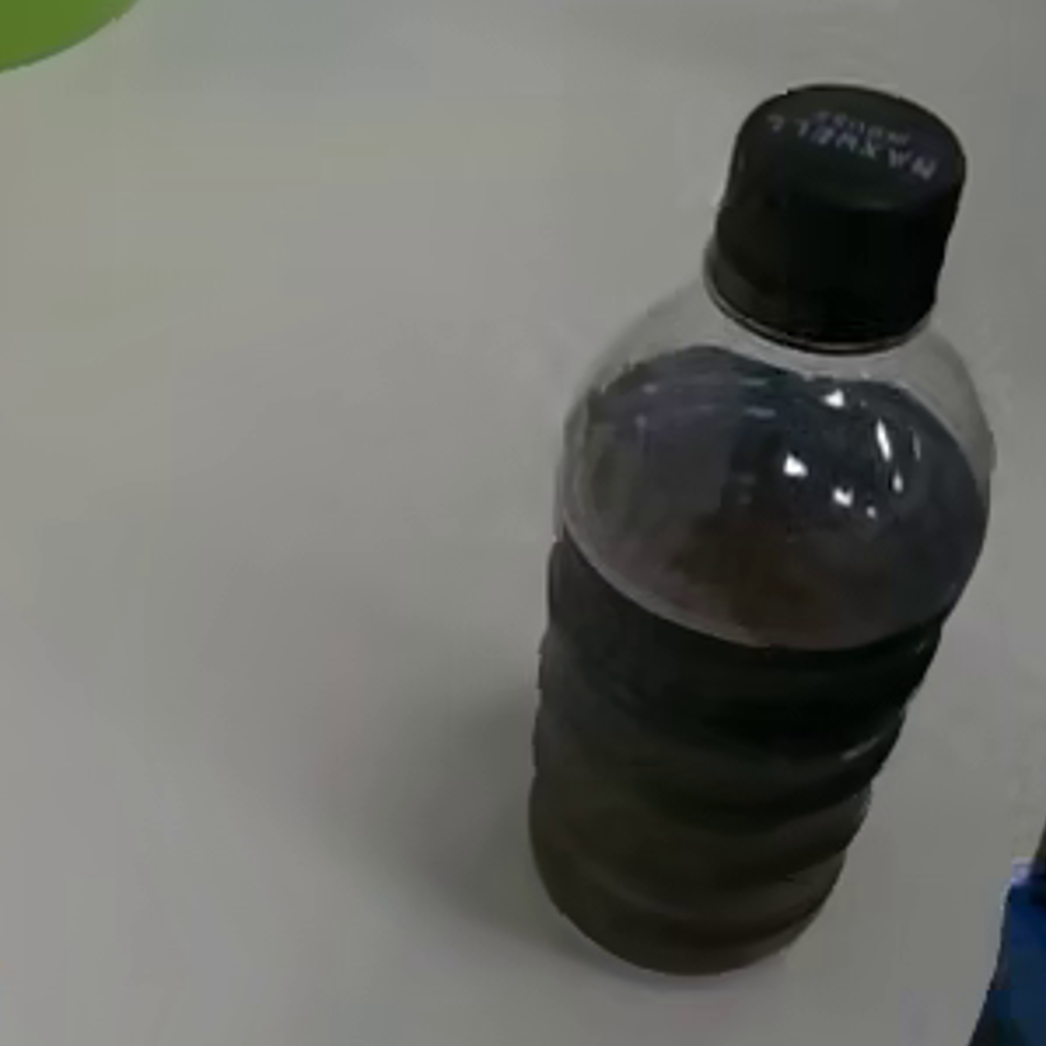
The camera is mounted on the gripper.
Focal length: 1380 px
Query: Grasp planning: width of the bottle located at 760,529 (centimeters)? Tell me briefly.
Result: To grasp the bottle located at 760,529, the gripper must open about 6.5 cm.
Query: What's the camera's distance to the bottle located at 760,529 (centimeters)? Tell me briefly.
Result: The bottle located at 760,529 sits 19.8 cm from the camera.
